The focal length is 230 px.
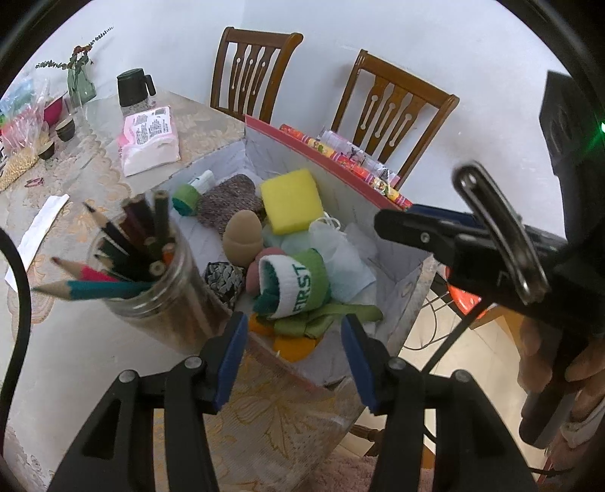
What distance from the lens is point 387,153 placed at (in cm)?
77.9

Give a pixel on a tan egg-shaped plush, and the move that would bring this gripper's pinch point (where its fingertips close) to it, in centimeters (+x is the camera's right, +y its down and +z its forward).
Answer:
(242, 237), offset (-4.6, -5.5, 8.1)

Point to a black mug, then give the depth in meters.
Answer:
[132, 89], 0.402 meters

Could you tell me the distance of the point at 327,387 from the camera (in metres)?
0.15

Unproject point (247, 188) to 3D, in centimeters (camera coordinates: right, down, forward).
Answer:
(-5.4, -8.3, 26.4)

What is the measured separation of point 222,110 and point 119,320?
109.6cm

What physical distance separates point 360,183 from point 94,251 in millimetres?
224

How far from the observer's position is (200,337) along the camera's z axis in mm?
167

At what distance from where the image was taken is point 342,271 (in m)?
0.21

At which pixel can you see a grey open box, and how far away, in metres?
(291, 159), 0.259 metres

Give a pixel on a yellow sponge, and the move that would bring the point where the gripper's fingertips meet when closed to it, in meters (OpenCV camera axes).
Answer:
(291,203), offset (-0.001, -0.092, 0.105)

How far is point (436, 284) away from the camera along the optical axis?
1179 mm

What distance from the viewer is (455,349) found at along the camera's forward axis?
103.5cm

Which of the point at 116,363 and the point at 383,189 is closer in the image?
the point at 116,363

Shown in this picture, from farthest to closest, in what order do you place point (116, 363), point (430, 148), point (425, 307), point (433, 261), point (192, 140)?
point (425, 307) > point (430, 148) > point (192, 140) > point (433, 261) > point (116, 363)

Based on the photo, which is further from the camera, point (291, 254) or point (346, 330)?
point (291, 254)

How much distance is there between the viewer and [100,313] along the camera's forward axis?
7.37 inches

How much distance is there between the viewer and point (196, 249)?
9.69 inches

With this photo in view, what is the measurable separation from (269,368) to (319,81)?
3.769ft

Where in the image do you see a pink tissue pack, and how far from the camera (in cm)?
[151,140], 27.2 cm

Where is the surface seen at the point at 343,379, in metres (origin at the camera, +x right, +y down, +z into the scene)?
(0.038, 0.091, 0.154)

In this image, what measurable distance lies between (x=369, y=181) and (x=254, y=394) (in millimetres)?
800
